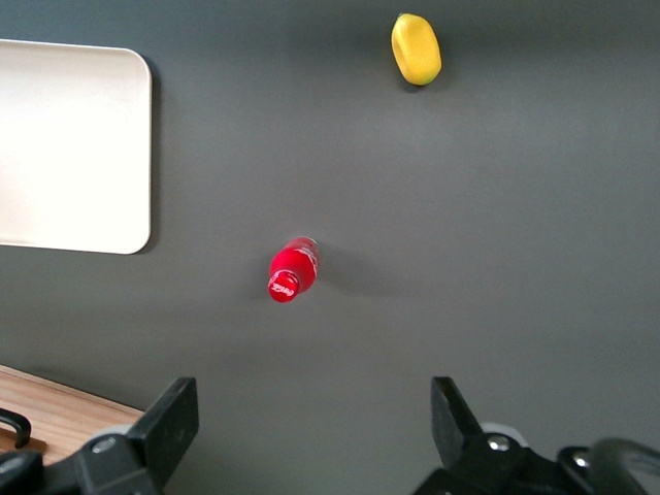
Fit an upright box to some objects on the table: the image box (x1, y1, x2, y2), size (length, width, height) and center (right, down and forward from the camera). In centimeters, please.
- red bottle: [268, 237, 320, 303]; [4.7, 4.5, 16.6]; [-3.7, 1.6, 45.6] cm

